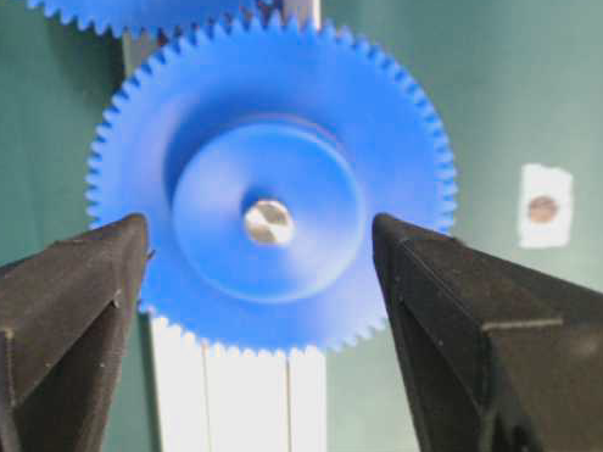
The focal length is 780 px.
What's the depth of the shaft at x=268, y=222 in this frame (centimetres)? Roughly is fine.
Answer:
Roughly 20cm from the viewpoint.
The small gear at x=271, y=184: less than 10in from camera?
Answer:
Yes.
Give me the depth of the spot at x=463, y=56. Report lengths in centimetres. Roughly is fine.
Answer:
Around 27cm.
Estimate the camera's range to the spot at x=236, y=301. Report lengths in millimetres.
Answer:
220mm from the camera.
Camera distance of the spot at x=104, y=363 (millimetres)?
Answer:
Roughly 145mm from the viewpoint.
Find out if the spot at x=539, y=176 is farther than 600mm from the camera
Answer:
No.
